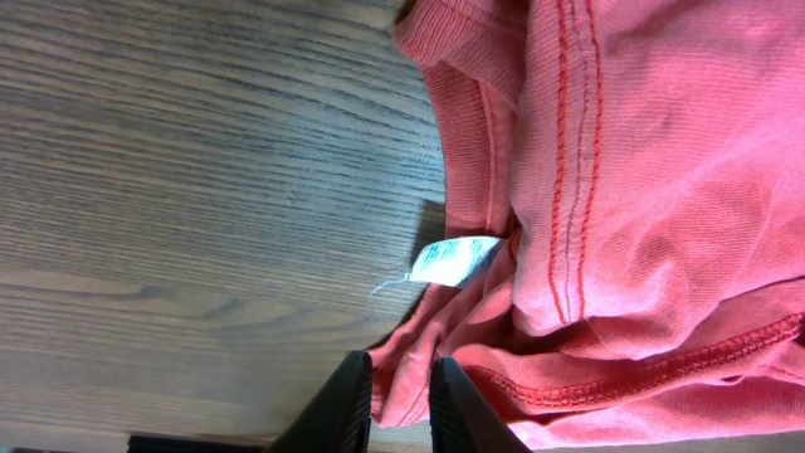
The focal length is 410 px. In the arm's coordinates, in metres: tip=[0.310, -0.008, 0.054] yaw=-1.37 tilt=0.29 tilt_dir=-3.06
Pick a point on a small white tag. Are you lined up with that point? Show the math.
Small white tag: pixel (454, 258)
Where the gripper would land: (408, 201)
Gap right in the picture ≈ 0.018 m
Gap up in the picture ≈ -0.023 m
Picture right, in the arm's axes = (cos(yaw), sin(yaw)) = (cos(-1.37), sin(-1.37)) = (0.199, -0.980)
Picture up, in the arm's axes = (-sin(yaw), cos(yaw)) = (0.980, 0.199)
Move = gap right × picture right + gap up × picture up = 0.018 × (0.199, -0.980) + (-0.023) × (0.980, 0.199) = (-0.019, -0.022) m
Goal = tip + move = (0.310, -0.008) + (-0.019, -0.022) = (0.291, -0.030) m
Length of the move = √((-0.019)² + (-0.022)²) = 0.029 m
Lined up (within 0.02 m)? 0.029 ≥ 0.02, so no
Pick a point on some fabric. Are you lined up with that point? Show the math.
Fabric: pixel (619, 105)
Where the gripper would land: (408, 201)
Gap right in the picture ≈ 0.047 m
Gap up in the picture ≈ 0.049 m
Picture right, in the arm's axes = (cos(yaw), sin(yaw)) = (cos(-1.37), sin(-1.37)) = (0.199, -0.980)
Picture up, in the arm's axes = (-sin(yaw), cos(yaw)) = (0.980, 0.199)
Move = gap right × picture right + gap up × picture up = 0.047 × (0.199, -0.980) + 0.049 × (0.980, 0.199) = (0.057, -0.036) m
Goal = tip + move = (0.310, -0.008) + (0.057, -0.036) = (0.367, -0.044) m
Length of the move = √(0.057² + (-0.036)²) = 0.067 m
Lined up (within 0.02 m)? 0.067 ≥ 0.02, so no
